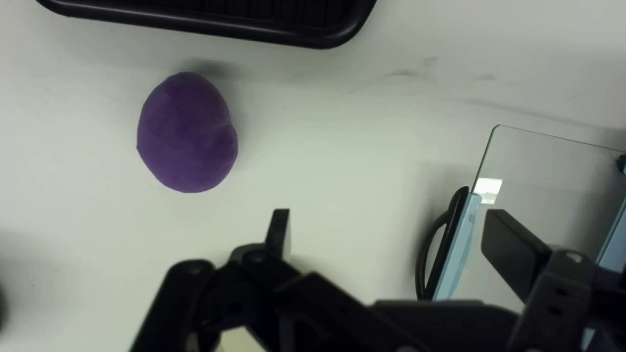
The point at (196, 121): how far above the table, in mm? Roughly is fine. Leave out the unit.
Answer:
58
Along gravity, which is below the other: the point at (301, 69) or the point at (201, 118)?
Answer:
point at (301, 69)
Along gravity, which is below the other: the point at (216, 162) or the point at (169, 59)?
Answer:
point at (169, 59)
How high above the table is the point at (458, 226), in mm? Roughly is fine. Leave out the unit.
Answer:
52
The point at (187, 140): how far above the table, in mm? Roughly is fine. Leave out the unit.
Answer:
63
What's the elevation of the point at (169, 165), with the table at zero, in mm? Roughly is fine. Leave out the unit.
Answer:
62
